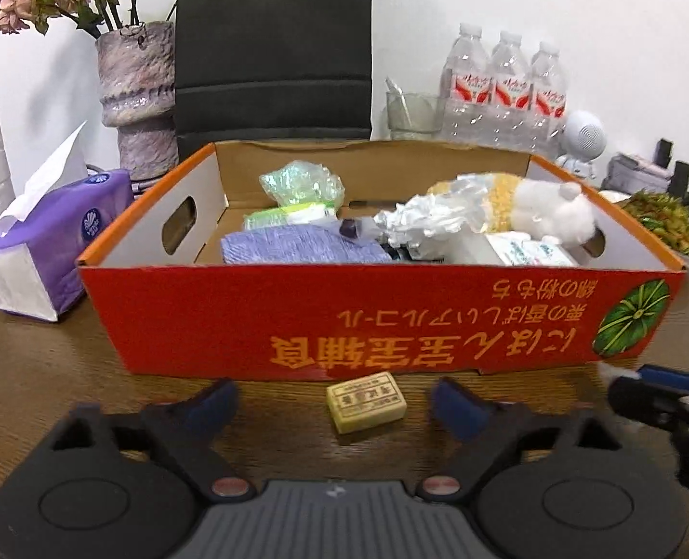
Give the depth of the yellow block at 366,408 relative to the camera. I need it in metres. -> I'd say 0.149 m.
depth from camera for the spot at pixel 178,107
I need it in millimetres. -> I'd say 401 mm.
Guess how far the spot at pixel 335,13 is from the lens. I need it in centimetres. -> Roughly 34.3 cm.
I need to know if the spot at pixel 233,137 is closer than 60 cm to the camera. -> Yes
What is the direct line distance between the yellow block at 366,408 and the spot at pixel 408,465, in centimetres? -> About 3.2 cm apart.
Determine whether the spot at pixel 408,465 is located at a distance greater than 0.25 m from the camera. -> No
